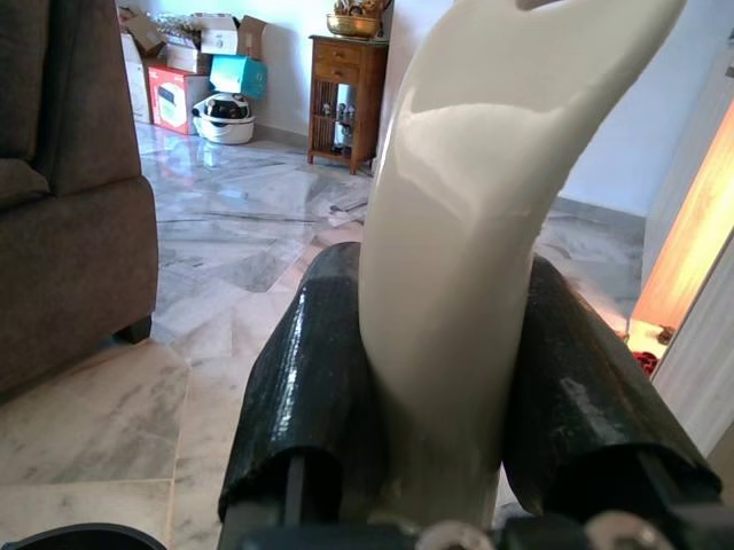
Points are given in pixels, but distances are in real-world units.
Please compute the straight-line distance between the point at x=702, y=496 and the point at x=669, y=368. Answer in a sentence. It comes to 976 mm.
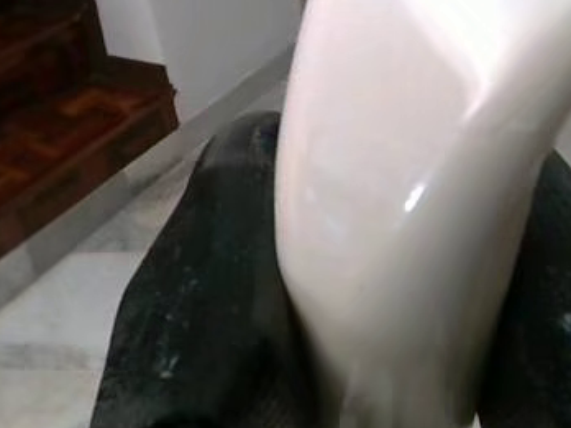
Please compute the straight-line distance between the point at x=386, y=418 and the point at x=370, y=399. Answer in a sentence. It comes to 4 mm.
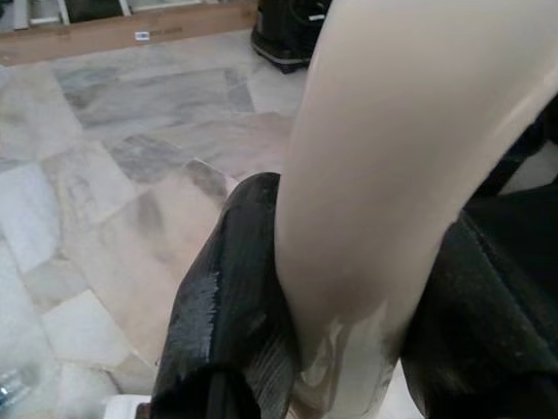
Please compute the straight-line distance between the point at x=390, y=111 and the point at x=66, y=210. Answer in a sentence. It comes to 1097 mm.
